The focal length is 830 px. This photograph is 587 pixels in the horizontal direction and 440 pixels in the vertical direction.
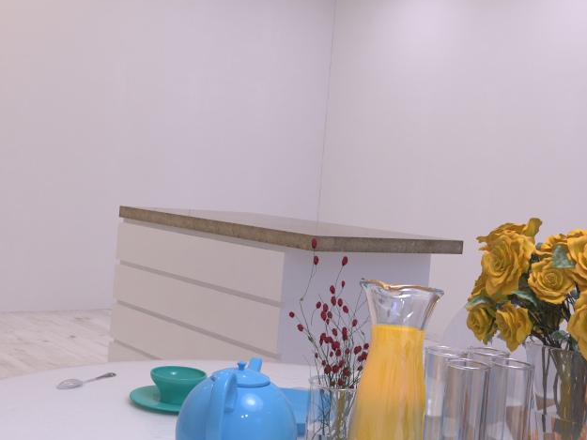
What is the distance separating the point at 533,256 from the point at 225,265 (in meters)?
1.78

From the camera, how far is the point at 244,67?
6.37 metres

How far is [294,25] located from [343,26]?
0.44 meters

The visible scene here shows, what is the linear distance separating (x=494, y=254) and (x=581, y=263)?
98 mm

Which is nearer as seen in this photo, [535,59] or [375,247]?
[375,247]

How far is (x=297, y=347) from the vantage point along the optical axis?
8.34 ft

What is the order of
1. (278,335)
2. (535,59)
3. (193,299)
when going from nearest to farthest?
(278,335) → (193,299) → (535,59)

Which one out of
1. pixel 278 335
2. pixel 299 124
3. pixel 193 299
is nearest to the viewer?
pixel 278 335

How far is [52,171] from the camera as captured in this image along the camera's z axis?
5436 millimetres

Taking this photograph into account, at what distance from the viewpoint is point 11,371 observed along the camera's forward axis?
12.7ft

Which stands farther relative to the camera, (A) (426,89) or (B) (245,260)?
(A) (426,89)

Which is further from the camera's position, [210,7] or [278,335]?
[210,7]

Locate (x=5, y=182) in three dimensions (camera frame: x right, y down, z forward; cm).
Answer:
(-185, -24, 524)

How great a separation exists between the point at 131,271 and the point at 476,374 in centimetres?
245

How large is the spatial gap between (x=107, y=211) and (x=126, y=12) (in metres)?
1.39

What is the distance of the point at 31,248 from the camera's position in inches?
212

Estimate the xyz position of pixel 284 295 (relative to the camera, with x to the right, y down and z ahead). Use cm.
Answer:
(-3, 23, 249)

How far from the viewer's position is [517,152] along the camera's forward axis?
218 inches

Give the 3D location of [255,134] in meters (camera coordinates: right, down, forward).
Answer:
(-0.30, -0.67, 6.50)

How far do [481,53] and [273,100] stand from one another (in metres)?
1.67

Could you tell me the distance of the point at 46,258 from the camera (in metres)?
5.46

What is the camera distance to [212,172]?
6.26m

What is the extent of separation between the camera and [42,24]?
5.30m
